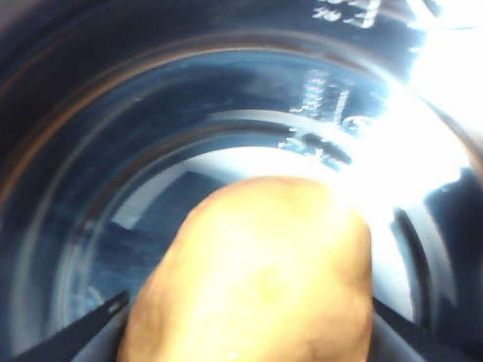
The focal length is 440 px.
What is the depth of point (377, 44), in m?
0.12
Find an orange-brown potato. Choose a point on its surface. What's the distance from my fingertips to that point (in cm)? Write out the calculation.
Where the fingertips would meet: pixel (241, 302), depth ≈ 13.4 cm
Orange-brown potato: pixel (254, 308), depth ≈ 8.6 cm
Ahead = object depth − fingertip depth = 8.6 − 13.4 = -4.8 cm
Right of the fingertips ≈ 0.2 cm
Down from the fingertips ≈ -0.8 cm
Distance = √(ahead² + right² + down²) = √((-4.8)² + 0.2² + (-0.8)²) = 4.9 cm
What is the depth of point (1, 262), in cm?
13.4
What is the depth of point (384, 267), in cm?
14.9
